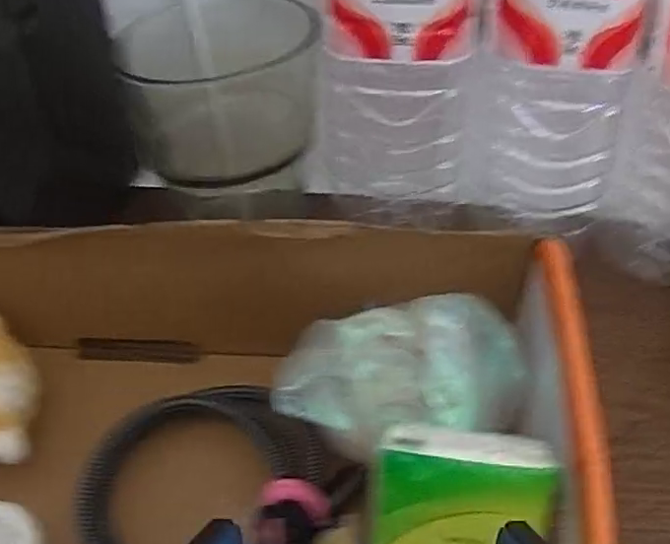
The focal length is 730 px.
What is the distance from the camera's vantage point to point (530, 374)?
0.780 feet

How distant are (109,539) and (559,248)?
183 mm

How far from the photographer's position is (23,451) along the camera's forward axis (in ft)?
0.81

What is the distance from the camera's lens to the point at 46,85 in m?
0.29

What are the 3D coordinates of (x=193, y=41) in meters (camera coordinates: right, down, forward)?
(-0.062, -0.102, 0.308)

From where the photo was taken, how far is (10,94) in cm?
26.2

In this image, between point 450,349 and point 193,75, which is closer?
point 450,349

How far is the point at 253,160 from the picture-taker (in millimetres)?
290

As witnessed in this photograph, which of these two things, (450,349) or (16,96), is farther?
(16,96)

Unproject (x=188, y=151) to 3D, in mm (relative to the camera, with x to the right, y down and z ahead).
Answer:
(-57, -48, 284)

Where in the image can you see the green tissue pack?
(459, 520)

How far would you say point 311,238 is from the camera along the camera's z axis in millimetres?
253

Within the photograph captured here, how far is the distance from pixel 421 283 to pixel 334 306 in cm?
3.4

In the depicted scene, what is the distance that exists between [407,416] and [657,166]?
15.3 cm

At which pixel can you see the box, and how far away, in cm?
[577, 363], 20.3 cm

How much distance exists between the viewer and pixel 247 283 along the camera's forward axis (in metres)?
0.27

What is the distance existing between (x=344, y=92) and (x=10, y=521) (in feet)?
0.67

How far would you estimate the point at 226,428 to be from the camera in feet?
0.90

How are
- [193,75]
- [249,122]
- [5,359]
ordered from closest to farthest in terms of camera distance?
[5,359] → [249,122] → [193,75]
